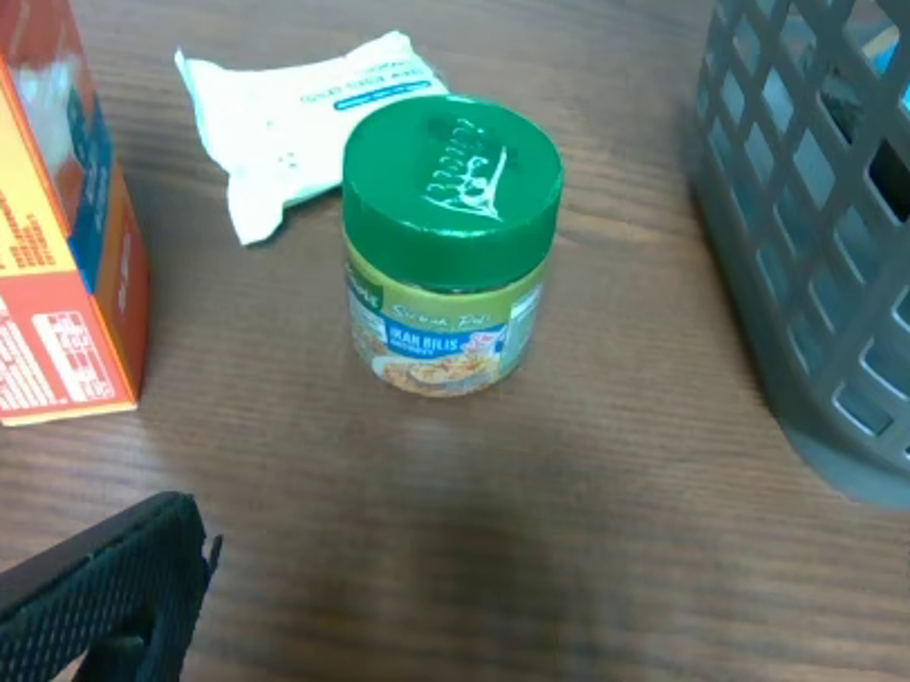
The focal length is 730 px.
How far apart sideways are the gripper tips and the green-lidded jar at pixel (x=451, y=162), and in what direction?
left by 3.1 cm
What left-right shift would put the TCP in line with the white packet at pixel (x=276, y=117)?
left by 11.2 cm
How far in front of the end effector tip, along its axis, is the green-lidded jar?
13.7 cm
